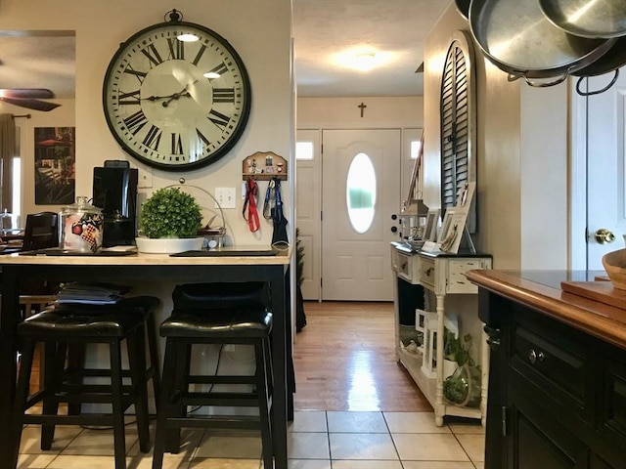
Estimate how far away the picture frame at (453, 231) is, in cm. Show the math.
Edges: (455, 209), (444, 252)
Real size ≈ 23.8 cm
Size in the image = sqrt((455 - 444)^2 + (252 - 209)^2) = 44 px
Focal length ≈ 460 px
Depth = focal length * real size / size in the image = 460 * 23.8 / 44 = 248.8 cm
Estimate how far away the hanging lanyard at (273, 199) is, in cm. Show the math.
Edges: (274, 178), (272, 220)
Real size ≈ 21.2 cm
Size in the image = sqrt((274 - 272)^2 + (220 - 178)^2) = 42 px
Depth = focal length * real size / size in the image = 460 * 21.2 / 42 = 232.2 cm
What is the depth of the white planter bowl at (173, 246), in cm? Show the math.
Edges: (136, 244), (203, 245)
Real size ≈ 28.2 cm
Size in the image = sqrt((203 - 136)^2 + (245 - 244)^2) = 67 px
Depth = focal length * real size / size in the image = 460 * 28.2 / 67 = 193.6 cm
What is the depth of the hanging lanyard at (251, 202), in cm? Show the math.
Edges: (249, 178), (253, 232)
Real size ≈ 28.0 cm
Size in the image = sqrt((253 - 249)^2 + (232 - 178)^2) = 54 px
Depth = focal length * real size / size in the image = 460 * 28.0 / 54 = 238.5 cm
